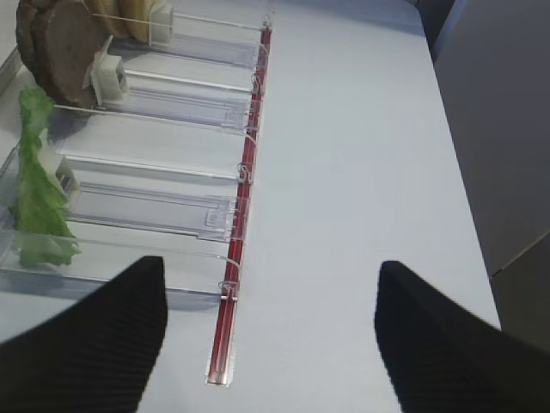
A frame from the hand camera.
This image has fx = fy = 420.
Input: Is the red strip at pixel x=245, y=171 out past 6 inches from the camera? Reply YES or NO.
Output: YES
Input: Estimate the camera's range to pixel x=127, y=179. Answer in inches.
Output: 13.6
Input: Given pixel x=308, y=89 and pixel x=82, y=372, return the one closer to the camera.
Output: pixel x=82, y=372
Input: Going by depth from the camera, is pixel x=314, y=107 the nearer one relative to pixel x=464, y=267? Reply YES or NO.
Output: NO
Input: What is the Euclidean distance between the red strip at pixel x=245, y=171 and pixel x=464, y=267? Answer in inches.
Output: 7.7
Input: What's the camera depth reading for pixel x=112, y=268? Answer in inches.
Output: 11.7
